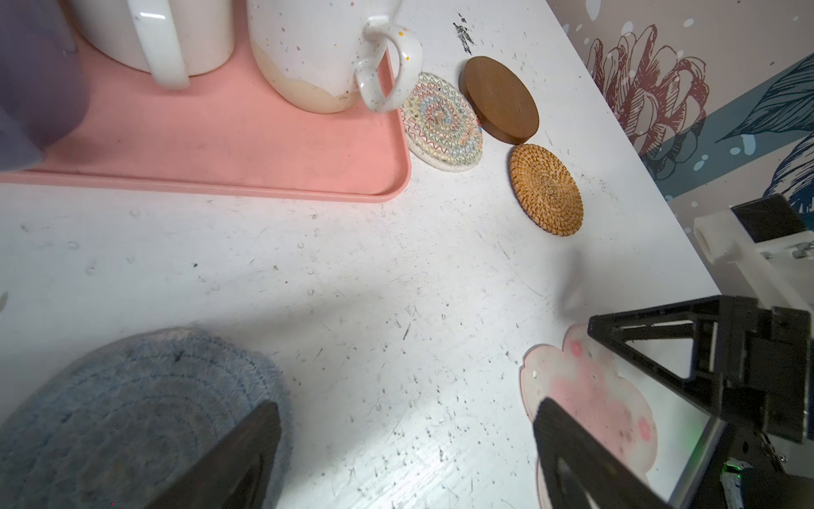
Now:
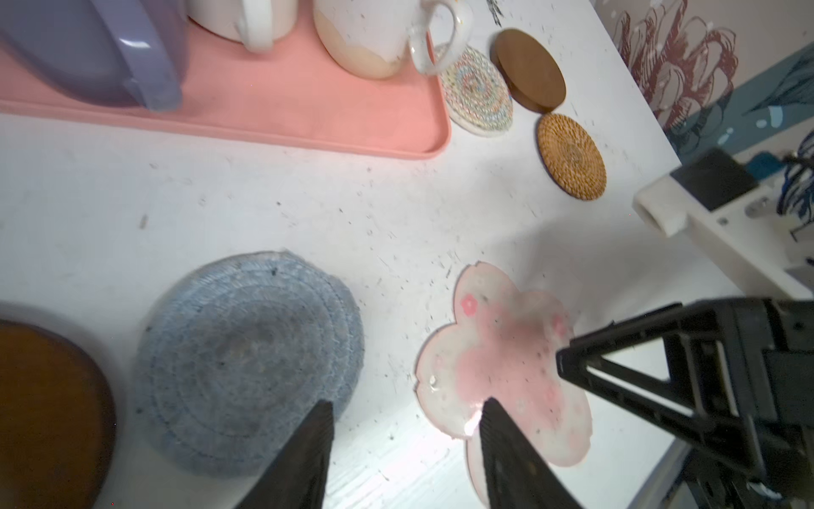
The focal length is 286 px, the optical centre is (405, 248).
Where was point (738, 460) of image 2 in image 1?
moved
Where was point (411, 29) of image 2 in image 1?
[357, 63]
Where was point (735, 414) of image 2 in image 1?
moved
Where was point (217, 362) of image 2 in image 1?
[82, 492]
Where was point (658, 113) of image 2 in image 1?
[633, 139]
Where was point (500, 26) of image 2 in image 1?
[470, 53]
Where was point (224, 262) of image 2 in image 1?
[109, 349]
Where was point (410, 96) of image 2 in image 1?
[366, 131]
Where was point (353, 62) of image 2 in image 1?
[297, 96]
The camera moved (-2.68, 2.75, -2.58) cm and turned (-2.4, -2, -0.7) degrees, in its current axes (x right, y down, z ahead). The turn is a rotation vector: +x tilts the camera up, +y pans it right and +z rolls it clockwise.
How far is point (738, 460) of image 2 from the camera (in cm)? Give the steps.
In image 1: it moved, so can't triangulate
Depth ~ 11.8 cm
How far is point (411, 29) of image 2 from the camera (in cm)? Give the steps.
In image 1: (357, 63)
Lens distortion: small, but non-square pixels can throw off triangulation
Depth ~ 20.1 cm
